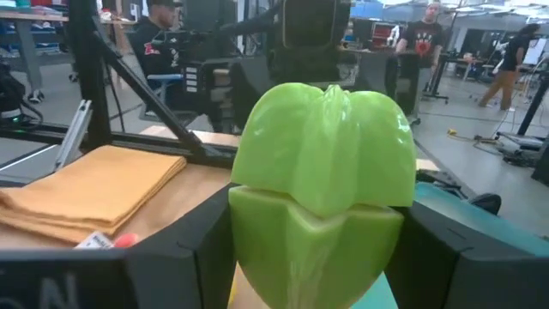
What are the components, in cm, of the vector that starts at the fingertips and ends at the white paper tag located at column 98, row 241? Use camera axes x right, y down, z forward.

(-22.8, 9.3, 23.2)

